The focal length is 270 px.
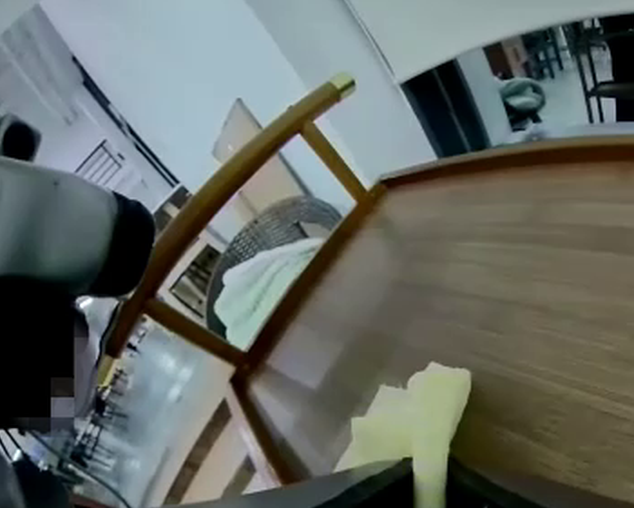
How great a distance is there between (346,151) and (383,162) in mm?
98

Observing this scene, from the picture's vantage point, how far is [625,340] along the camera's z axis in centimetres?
5.7

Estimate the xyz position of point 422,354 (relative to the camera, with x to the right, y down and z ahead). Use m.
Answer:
(0.054, 0.053, 0.131)

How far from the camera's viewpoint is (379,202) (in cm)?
32.4

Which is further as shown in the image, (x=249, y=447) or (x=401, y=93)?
(x=401, y=93)

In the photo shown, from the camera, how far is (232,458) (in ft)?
3.758

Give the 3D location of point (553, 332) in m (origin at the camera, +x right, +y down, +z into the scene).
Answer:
(0.099, 0.030, 0.084)

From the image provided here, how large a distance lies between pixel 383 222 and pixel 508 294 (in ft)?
0.571

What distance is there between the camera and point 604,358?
6.0 cm

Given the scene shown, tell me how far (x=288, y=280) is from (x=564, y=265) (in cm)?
63.3

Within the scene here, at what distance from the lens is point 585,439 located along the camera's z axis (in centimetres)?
4.7

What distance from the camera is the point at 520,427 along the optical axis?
6.9cm

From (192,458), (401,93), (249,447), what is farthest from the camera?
(192,458)

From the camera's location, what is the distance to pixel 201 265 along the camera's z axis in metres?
2.477

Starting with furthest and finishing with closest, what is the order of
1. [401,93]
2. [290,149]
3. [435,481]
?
[290,149] → [401,93] → [435,481]

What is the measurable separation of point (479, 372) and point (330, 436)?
0.095 m

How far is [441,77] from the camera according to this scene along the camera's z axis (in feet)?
2.379

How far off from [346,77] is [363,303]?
27.2 centimetres

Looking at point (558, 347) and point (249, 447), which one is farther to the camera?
point (249, 447)

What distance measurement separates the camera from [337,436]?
136mm

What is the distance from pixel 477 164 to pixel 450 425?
21.9 centimetres

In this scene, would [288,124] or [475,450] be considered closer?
[475,450]

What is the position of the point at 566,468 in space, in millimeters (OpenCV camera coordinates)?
(78, 70, 46)
